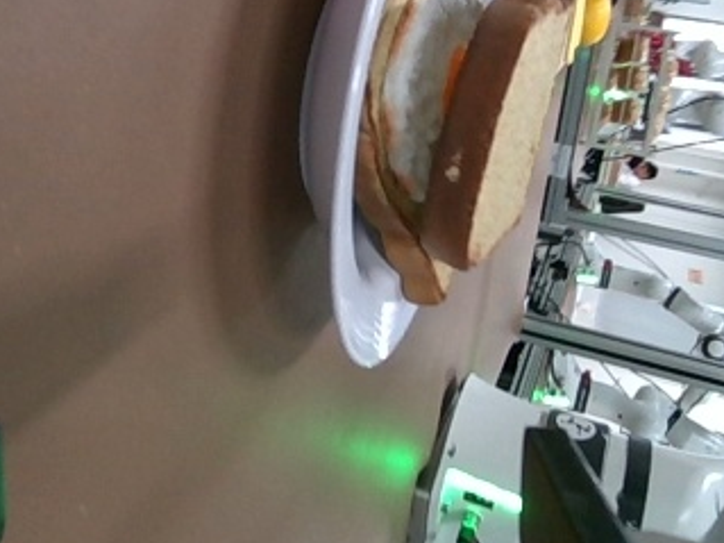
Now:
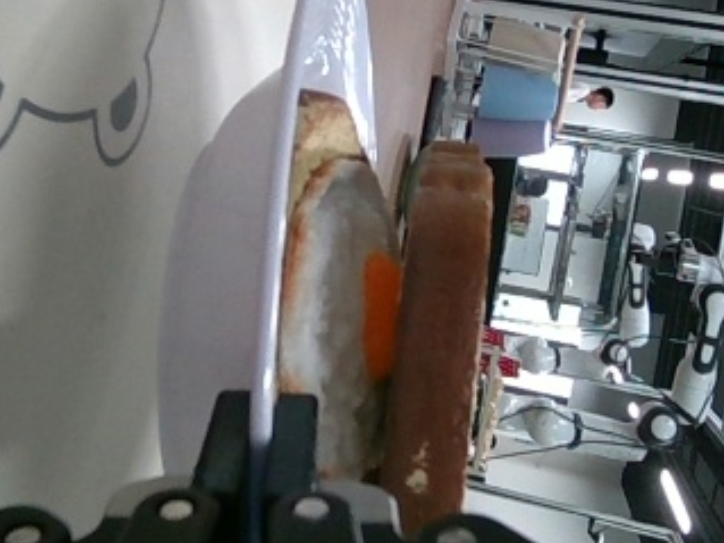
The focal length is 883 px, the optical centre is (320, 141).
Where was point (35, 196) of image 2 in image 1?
out of view
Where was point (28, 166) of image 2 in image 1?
out of view
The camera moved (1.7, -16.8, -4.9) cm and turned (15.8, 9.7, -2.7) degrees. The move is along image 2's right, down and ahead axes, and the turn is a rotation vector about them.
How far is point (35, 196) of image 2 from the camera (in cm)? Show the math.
In image 1: out of view, so can't triangulate
Depth by eye ≈ 20.8 cm
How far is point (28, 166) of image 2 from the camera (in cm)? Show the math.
In image 1: out of view, so can't triangulate
Depth by eye ≈ 20.3 cm
